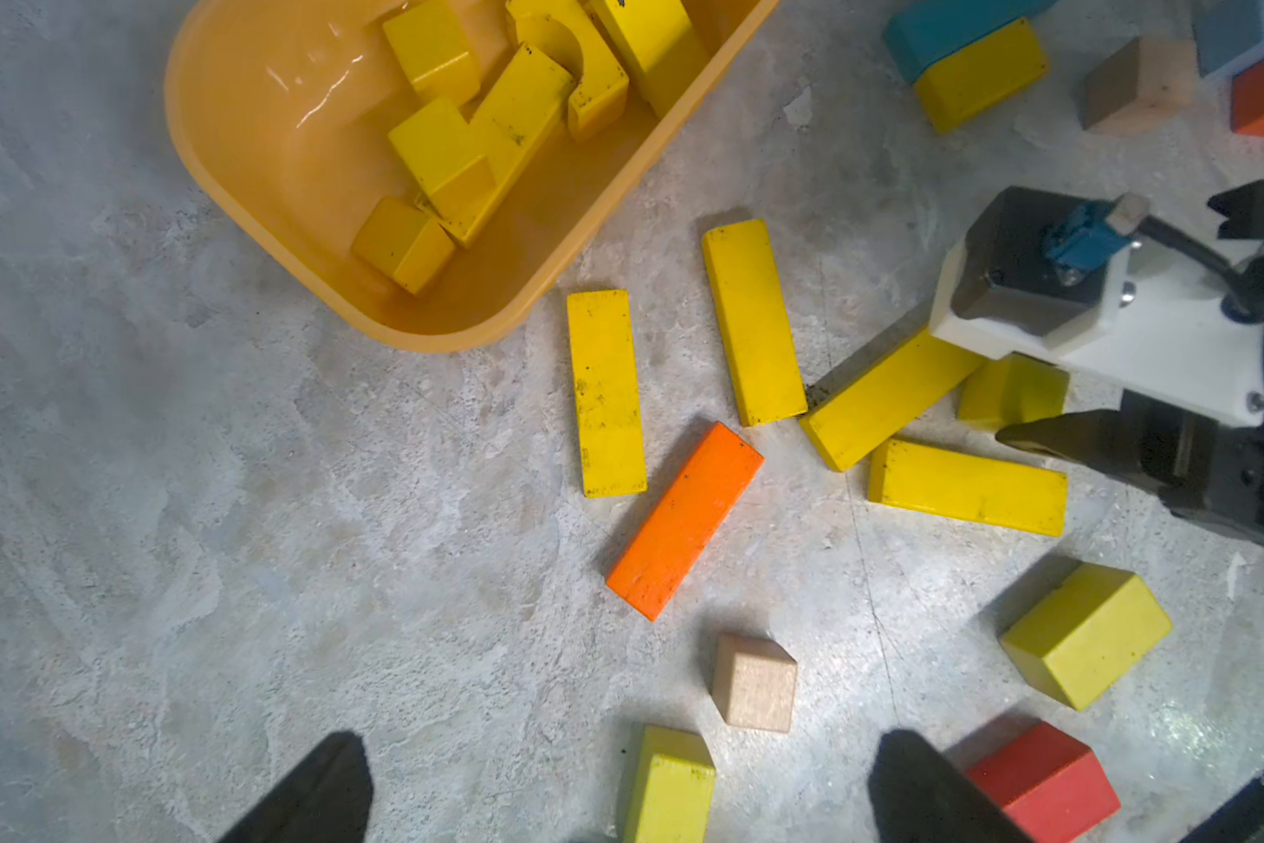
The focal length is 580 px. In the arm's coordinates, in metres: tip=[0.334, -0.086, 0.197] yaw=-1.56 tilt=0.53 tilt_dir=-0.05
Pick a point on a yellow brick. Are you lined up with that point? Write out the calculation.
Yellow brick: at (598, 312)
Spot straight below the gripper: (606, 557)
Gap right in the picture ≈ -0.004 m
Gap up in the picture ≈ 0.108 m
Picture right, in the arm's axes = (cos(yaw), sin(yaw)) = (cos(-1.56), sin(-1.56)) = (0.011, -1.000)
Picture up, in the arm's axes = (-sin(yaw), cos(yaw)) = (1.000, 0.011)
Move = gap right × picture right + gap up × picture up = -0.004 × (0.011, -1.000) + 0.108 × (1.000, 0.011) = (0.108, 0.005) m
New position = tip + move = (0.334, -0.086) + (0.108, 0.005) = (0.442, -0.081) m
Distance to move = √(0.108² + 0.005²) = 0.108 m
Lined up (within 0.02 m)? 0.108 ≥ 0.02, so no
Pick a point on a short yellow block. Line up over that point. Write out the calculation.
Short yellow block: at (742, 272)
Spot straight below the gripper: (606, 557)
Gap right in the picture ≈ 0.065 m
Gap up in the picture ≈ 0.126 m
Picture right, in the arm's axes = (cos(yaw), sin(yaw)) = (cos(-1.56), sin(-1.56)) = (0.011, -1.000)
Picture up, in the arm's axes = (-sin(yaw), cos(yaw)) = (1.000, 0.011)
Move = gap right × picture right + gap up × picture up = 0.065 × (0.011, -1.000) + 0.126 × (1.000, 0.011) = (0.127, -0.064) m
New position = tip + move = (0.334, -0.086) + (0.127, -0.064) = (0.461, -0.150) m
Distance to move = √(0.127² + (-0.064)²) = 0.142 m
Lined up before moving (within 0.02 m)? 0.142 ≥ 0.02, so no
